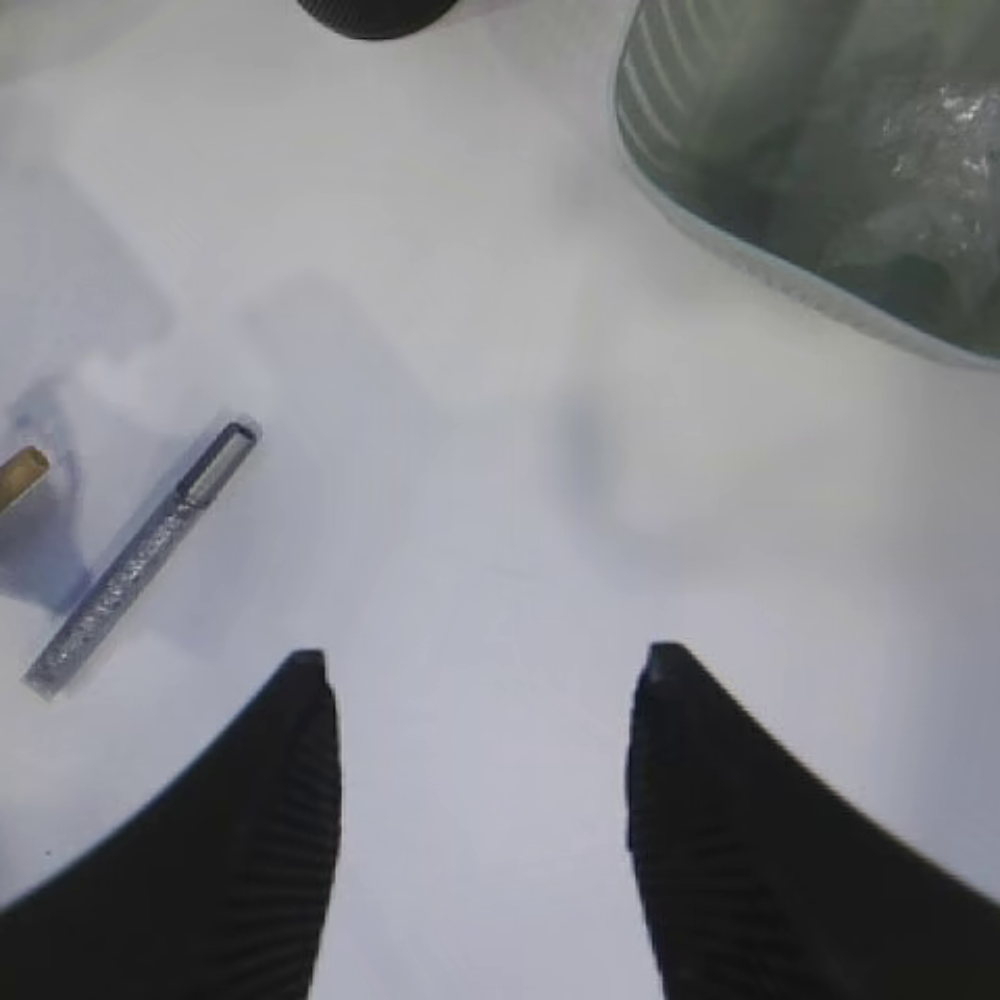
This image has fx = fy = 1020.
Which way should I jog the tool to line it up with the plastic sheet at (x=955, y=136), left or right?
My answer: right.
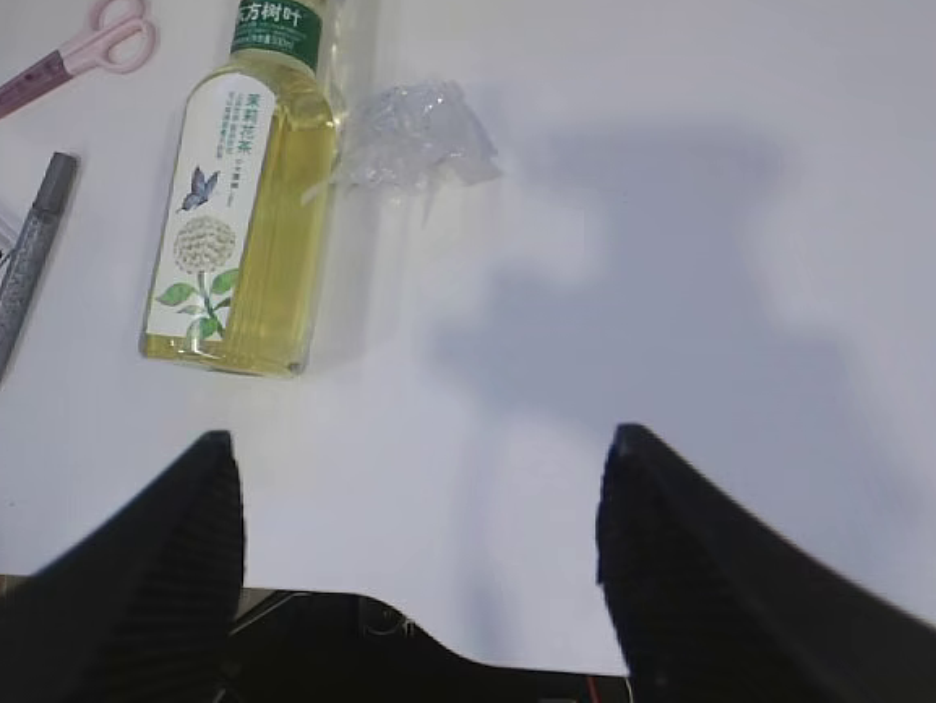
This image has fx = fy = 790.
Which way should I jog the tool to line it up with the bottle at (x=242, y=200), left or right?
My answer: left.
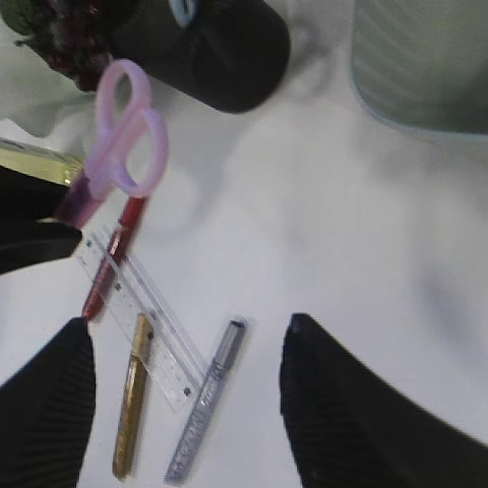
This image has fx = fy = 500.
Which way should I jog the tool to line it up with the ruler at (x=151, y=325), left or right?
My answer: left.
